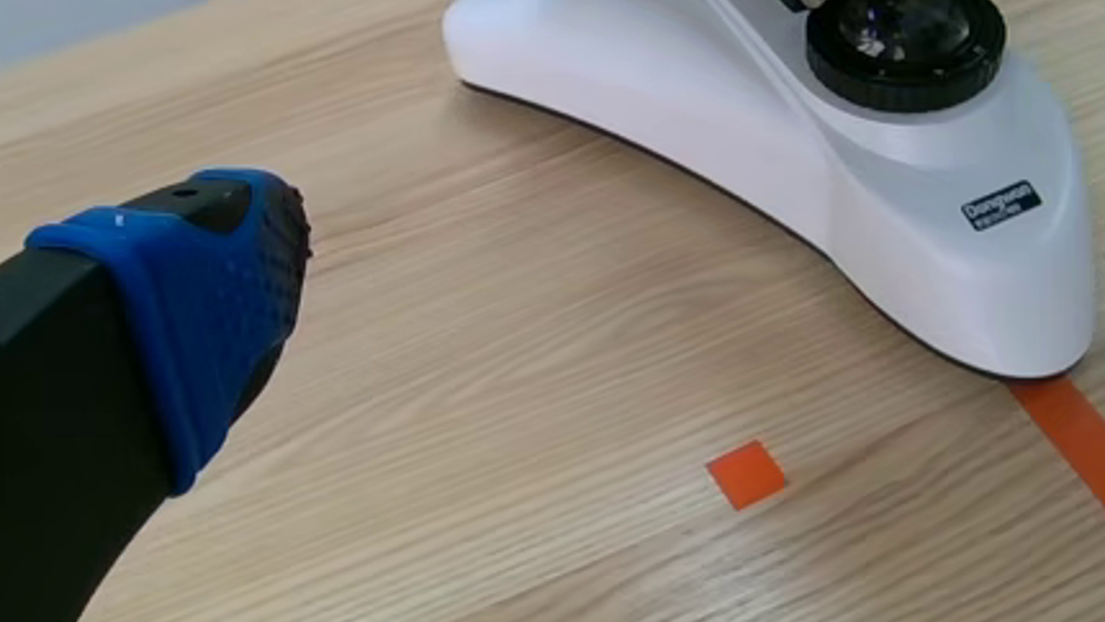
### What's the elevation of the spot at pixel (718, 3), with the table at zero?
about 70 mm

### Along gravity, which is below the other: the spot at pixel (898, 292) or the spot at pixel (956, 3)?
the spot at pixel (898, 292)

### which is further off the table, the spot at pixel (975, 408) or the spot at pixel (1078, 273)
the spot at pixel (1078, 273)

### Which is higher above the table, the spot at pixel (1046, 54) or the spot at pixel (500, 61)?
the spot at pixel (500, 61)

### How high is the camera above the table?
about 295 mm

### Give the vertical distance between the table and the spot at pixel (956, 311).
about 33 mm

